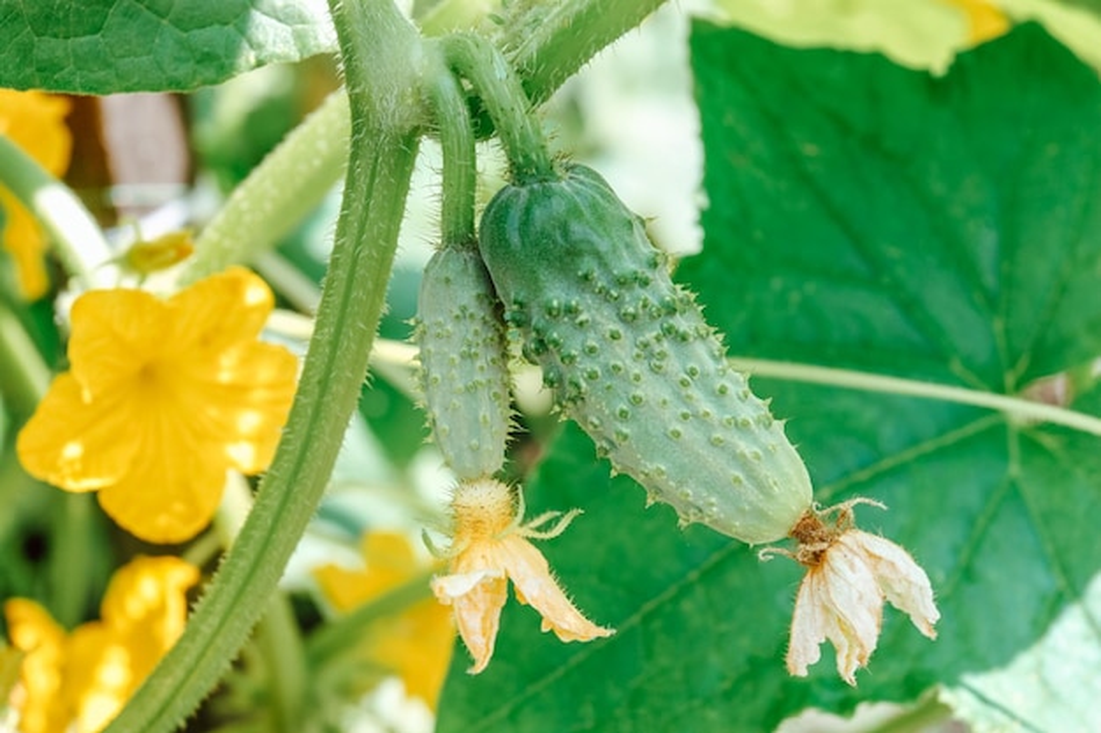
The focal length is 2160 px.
The depth of the yellow flower at (162, 401) is 391 millimeters.
Measured point to point, the yellow flower at (162, 401) and the small cucumber at (637, 359) are 121 millimeters apart.
A straight line from the surface at (602, 526) to the surface at (92, 127) would be 189 millimeters long.
Measured from the camera, the farther of the surface at (602, 526) and the small cucumber at (637, 359) is the surface at (602, 526).
From where the picture was taken, the surface at (528, 162) is about 310 millimeters away.
